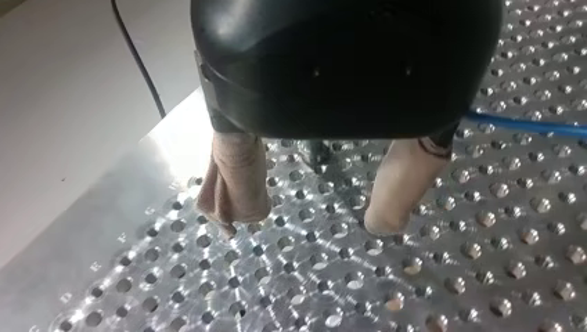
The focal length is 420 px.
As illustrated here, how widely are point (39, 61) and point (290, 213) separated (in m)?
1.781

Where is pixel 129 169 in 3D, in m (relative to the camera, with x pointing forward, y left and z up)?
(0.266, 0.106, 0.006)

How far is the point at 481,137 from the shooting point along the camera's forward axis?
241 mm

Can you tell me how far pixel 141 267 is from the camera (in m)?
0.220

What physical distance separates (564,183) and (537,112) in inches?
2.05

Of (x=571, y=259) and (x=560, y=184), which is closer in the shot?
(x=571, y=259)

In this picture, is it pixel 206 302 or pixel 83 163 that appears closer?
pixel 206 302

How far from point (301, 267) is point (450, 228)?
3.01 inches

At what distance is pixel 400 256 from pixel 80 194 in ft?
0.630

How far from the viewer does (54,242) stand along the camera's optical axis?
238 millimetres

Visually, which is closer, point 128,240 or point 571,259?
point 571,259

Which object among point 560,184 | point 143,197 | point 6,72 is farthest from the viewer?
point 6,72

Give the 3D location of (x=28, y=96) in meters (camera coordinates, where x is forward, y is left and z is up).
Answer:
(1.489, 0.953, 0.293)

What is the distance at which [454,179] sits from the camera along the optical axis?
8.92 inches

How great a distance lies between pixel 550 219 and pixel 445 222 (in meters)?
0.049

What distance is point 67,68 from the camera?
1563mm

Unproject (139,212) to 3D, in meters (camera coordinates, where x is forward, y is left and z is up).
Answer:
(0.243, 0.092, -0.019)

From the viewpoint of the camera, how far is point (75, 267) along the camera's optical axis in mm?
226

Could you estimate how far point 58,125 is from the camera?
4.476ft

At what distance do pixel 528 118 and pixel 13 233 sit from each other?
1.260 meters

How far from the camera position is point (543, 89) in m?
0.258

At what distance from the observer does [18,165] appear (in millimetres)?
1270

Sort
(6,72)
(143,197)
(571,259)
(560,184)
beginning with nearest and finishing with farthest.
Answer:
(571,259) → (560,184) → (143,197) → (6,72)
